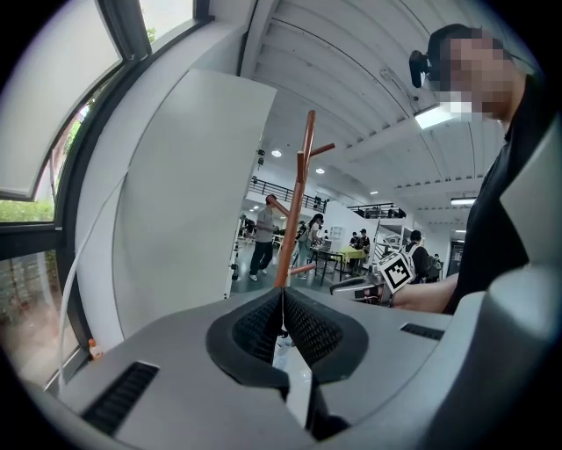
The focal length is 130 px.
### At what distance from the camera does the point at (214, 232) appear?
38.9 centimeters

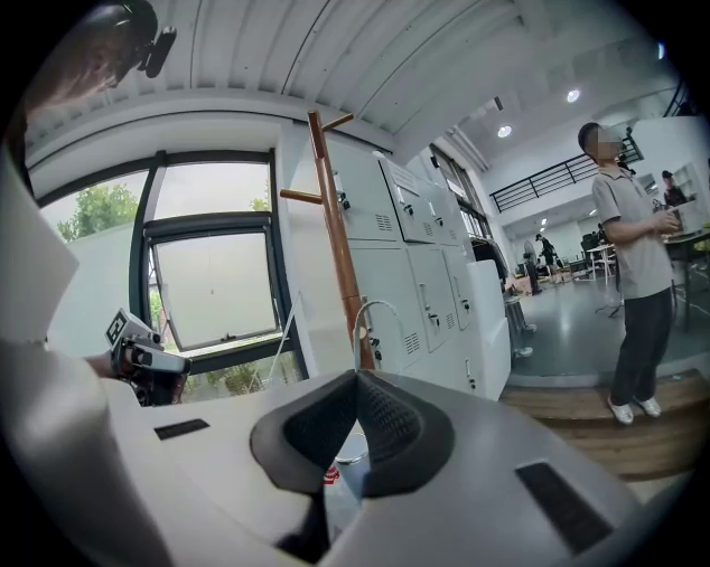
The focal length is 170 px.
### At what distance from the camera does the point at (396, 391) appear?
7.9 centimeters

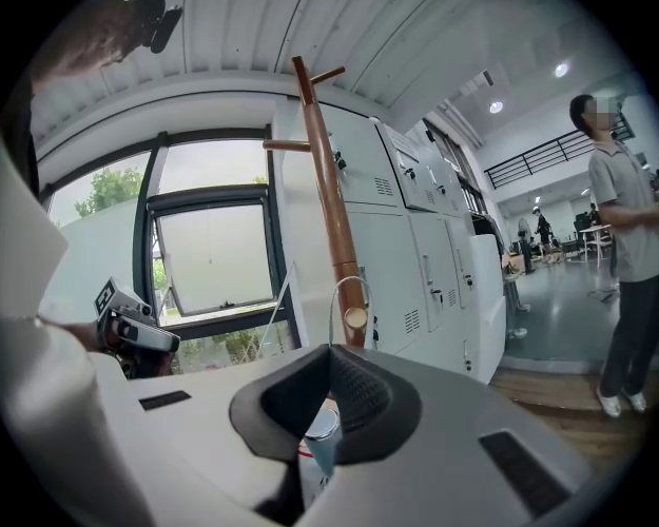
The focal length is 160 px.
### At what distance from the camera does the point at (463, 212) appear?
85.7 centimeters

